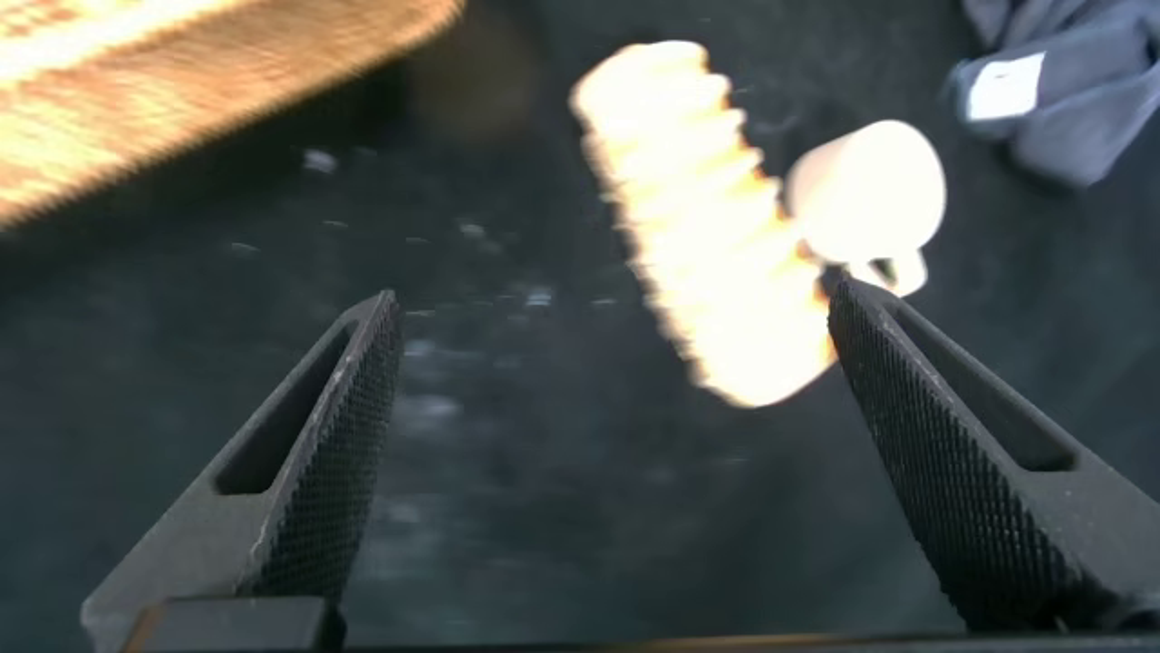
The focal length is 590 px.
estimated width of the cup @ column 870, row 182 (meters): 0.066
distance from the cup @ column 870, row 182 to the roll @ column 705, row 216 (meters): 0.081
